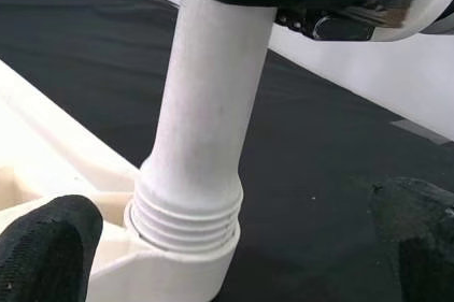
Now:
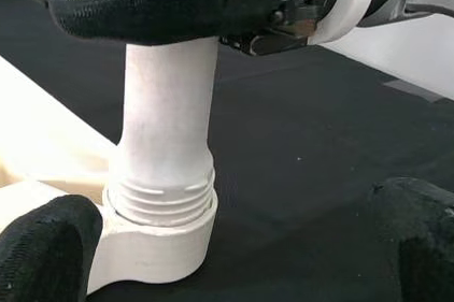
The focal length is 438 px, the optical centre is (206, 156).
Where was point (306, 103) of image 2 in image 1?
[313, 133]
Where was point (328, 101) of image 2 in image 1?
[335, 132]
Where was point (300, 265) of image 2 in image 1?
out of view
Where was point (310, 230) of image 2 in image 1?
[326, 268]
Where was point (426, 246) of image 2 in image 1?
on the gripper
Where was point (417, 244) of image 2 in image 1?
on the gripper
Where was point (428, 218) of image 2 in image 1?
on the gripper
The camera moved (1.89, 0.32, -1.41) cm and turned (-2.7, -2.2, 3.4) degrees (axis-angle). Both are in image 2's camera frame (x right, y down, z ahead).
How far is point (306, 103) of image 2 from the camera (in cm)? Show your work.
Match in image 1: (313, 133)
Lens distortion: small
Without the rotation = (313, 133) rotated by (2.7, 2.2, -3.4) degrees = (329, 105)
Parallax in x = 329 - 306 = 23 px
Pixels from centre = 329 - 206 = 123 px
Depth = (focal length * move right - pixels from centre * move ahead) / parallax = (438 * 1.89 - 123 * (-1.41)) / 23 = (827.82 - (-173.43)) / 23 = 1001.25 / 23 = 43.5 cm
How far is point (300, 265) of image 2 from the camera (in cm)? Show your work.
Match in image 1: out of view, so can't triangulate
Estimated depth ~ 23.8 cm
